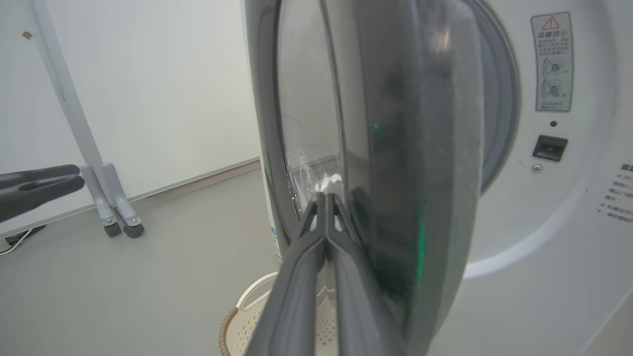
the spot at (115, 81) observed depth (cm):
89.2
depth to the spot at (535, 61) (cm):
21.2
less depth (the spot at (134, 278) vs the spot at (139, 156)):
spot at (134, 278)
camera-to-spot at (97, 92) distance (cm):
86.7
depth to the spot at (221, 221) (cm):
103.5
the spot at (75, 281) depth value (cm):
76.8
